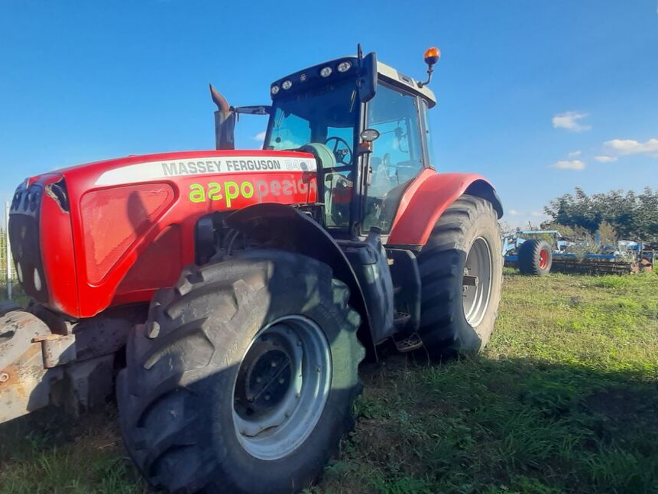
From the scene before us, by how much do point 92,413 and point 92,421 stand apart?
0.21 feet

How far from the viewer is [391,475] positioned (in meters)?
2.41

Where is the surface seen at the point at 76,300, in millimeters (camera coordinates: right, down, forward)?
(-1183, 248, 2234)

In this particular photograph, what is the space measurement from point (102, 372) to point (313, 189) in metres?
1.91

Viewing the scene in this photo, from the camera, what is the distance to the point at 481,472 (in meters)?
2.39

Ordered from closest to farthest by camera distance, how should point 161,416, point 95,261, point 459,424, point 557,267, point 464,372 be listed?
1. point 161,416
2. point 95,261
3. point 459,424
4. point 464,372
5. point 557,267

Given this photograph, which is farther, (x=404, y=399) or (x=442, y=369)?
(x=442, y=369)

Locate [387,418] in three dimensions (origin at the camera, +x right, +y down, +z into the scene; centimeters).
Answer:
(32, 98, 288)

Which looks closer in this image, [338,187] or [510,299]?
[338,187]

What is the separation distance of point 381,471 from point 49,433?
5.87ft

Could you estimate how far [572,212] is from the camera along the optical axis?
25.8 meters

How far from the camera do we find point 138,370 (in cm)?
186

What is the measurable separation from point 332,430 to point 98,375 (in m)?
1.15

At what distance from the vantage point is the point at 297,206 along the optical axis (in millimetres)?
3421

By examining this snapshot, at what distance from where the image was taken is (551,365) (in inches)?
158

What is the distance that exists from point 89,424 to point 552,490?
2.36m

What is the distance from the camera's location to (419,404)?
3.16 metres

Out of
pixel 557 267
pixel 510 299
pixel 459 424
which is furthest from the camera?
pixel 557 267

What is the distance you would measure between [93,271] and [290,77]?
2472mm

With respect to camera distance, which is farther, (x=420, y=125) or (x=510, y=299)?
(x=510, y=299)

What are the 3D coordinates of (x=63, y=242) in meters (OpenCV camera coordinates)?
(-1.23, -0.02, 2.21)

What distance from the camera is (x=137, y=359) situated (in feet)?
6.17

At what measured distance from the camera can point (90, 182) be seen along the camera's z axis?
2287mm
